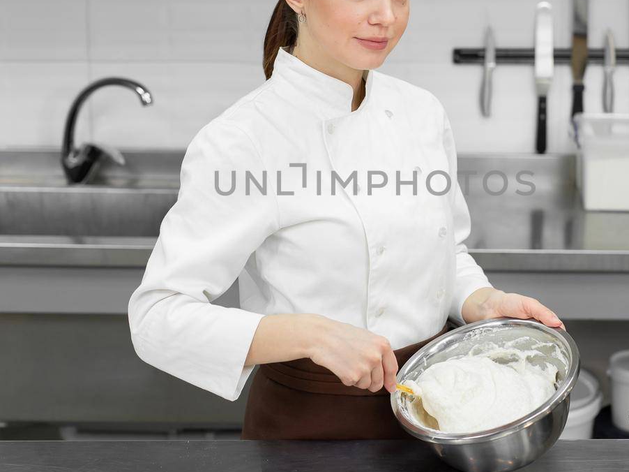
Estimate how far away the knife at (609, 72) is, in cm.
307.0
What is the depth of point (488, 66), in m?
3.074
